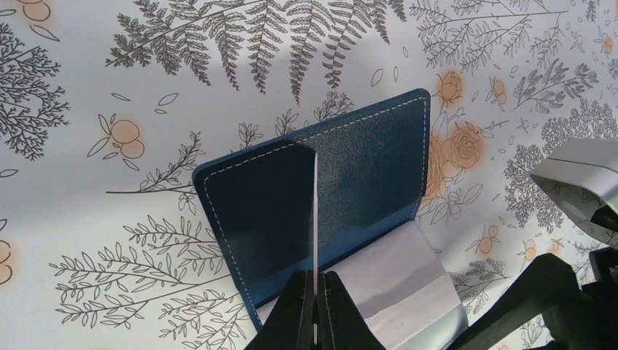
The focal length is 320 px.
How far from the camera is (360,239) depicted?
0.173 m

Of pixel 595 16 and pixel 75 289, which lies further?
pixel 595 16

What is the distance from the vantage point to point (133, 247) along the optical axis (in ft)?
0.426

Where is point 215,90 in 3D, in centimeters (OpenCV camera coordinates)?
(-4.3, -3.8, 14.3)

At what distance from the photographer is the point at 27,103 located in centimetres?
11.7

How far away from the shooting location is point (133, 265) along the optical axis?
0.130 metres

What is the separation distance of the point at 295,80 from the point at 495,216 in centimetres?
16.3

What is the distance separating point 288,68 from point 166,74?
56 mm

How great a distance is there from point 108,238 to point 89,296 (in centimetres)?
2.3

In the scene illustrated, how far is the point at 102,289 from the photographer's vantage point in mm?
125

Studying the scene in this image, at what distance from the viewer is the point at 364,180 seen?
0.568 ft

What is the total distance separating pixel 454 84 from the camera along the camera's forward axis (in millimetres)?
199

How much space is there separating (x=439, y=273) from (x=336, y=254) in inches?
2.21

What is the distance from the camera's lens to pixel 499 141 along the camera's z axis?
0.706 feet

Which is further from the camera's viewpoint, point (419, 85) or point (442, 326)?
point (419, 85)

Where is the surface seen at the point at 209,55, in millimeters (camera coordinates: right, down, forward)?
(-45, -54, 142)

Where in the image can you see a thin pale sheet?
[315,211]

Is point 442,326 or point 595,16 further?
point 595,16
